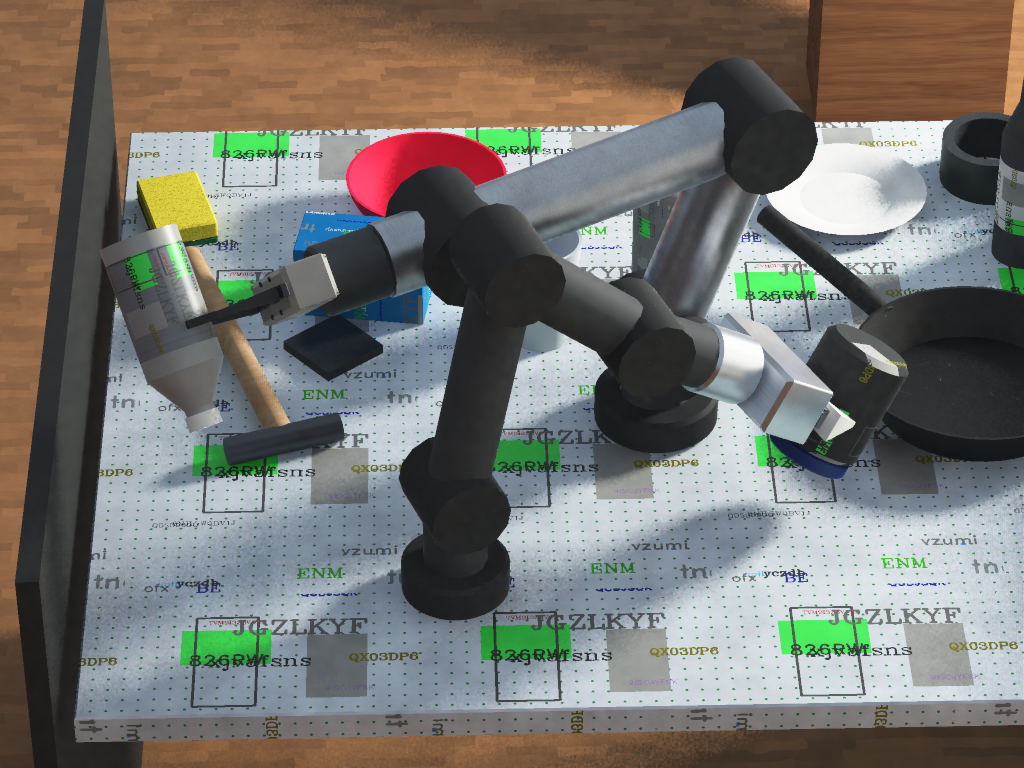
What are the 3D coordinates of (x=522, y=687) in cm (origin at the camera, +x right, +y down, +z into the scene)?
(0.9, 26.2, 325.0)

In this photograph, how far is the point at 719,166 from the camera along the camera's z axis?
3.361m

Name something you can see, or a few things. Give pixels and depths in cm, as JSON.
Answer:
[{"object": "jar", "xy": [856, 393], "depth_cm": 336.3}, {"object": "bottle", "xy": [161, 317], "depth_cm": 319.8}]

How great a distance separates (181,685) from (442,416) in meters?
0.325

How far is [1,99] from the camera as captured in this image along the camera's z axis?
5.219 m

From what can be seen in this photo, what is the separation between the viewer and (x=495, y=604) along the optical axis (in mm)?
3324

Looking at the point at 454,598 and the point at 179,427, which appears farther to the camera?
the point at 179,427

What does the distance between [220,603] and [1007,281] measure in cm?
89.3

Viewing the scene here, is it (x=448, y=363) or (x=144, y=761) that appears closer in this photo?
(x=448, y=363)

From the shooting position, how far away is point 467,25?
5.372m

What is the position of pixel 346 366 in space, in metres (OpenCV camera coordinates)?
(-0.158, -0.017, 3.602)

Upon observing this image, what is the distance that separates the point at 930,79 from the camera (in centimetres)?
512.1

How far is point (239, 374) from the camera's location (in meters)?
3.572

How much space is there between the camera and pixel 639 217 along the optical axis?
11.934ft

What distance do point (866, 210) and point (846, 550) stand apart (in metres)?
0.533

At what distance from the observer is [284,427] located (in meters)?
3.495

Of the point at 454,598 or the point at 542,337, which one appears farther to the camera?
the point at 542,337

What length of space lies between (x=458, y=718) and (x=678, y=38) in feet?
7.446
